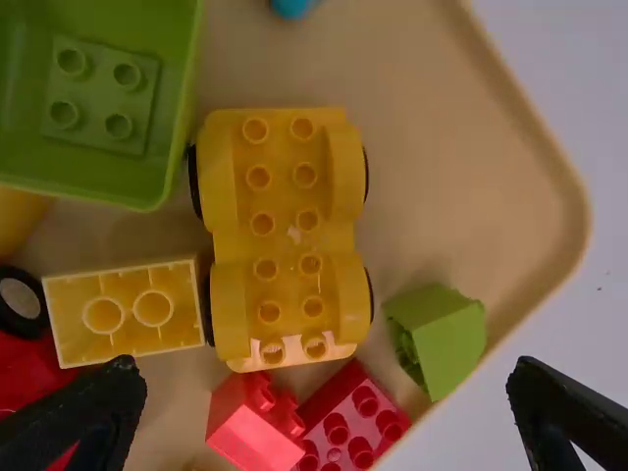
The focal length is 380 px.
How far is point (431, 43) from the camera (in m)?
0.163
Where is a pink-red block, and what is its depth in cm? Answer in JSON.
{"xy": [252, 422], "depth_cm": 13.6}
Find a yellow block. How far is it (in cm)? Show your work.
Position in the image: (129, 312)
Endpoints: (51, 323), (199, 301)
Apparent size = √((199 - 51)² + (323 - 301)²) = 150 px
Actual size ≈ 4.8 cm
Depth = focal length × actual size / apparent size = 380 × 4.8 / 150 = 12.2 cm
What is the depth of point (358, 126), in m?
0.162
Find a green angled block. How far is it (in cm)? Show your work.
Position in the image: (442, 340)
Endpoints: (403, 291), (472, 370)
Apparent size = √((472 - 403)² + (370 - 291)²) = 105 px
Actual size ≈ 4.3 cm
Depth = focal length × actual size / apparent size = 380 × 4.3 / 105 = 15.6 cm
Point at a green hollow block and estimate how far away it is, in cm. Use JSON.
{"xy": [103, 99], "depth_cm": 12.4}
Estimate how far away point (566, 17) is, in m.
0.176
